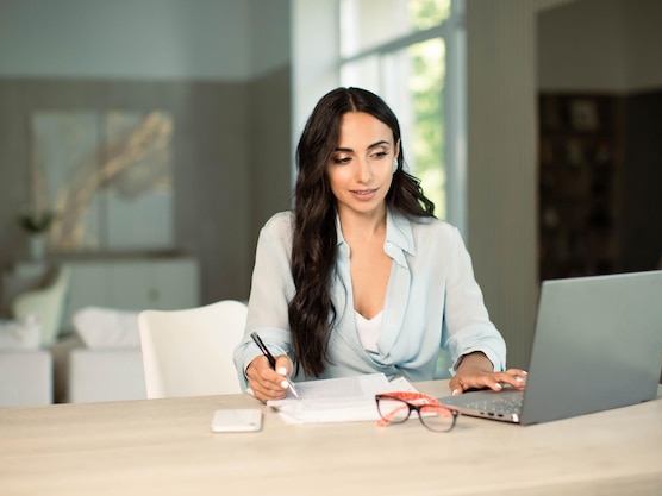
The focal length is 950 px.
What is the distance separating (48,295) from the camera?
21.7 feet

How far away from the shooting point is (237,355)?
2.08 meters

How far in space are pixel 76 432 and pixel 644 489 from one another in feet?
2.97

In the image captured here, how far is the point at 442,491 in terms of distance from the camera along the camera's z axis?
125cm

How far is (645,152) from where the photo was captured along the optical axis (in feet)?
23.3

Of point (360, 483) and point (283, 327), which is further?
point (283, 327)

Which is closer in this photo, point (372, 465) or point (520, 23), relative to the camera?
point (372, 465)

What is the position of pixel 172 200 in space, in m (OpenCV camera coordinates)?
(-1.72, -0.51, 10.31)

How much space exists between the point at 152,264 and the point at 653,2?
5301mm

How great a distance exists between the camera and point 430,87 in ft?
24.5

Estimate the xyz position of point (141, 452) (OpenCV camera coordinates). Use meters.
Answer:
(-0.29, 0.31, 1.46)

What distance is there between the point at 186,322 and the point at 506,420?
1043 millimetres

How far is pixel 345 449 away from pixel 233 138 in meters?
9.24

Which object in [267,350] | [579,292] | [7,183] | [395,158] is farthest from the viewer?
[7,183]

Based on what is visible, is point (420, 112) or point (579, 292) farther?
point (420, 112)

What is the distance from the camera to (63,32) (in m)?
9.69

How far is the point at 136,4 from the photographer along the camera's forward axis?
991 cm

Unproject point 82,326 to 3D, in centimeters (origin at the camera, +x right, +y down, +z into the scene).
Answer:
(-109, 34, 418)

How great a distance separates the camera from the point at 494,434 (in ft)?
5.10

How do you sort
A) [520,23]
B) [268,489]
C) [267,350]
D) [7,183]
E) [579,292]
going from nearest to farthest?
[268,489] < [579,292] < [267,350] < [520,23] < [7,183]

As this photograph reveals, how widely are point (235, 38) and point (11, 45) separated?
2.30m

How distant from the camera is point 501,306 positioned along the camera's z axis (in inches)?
223

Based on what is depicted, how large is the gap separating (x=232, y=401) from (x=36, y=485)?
0.58 m
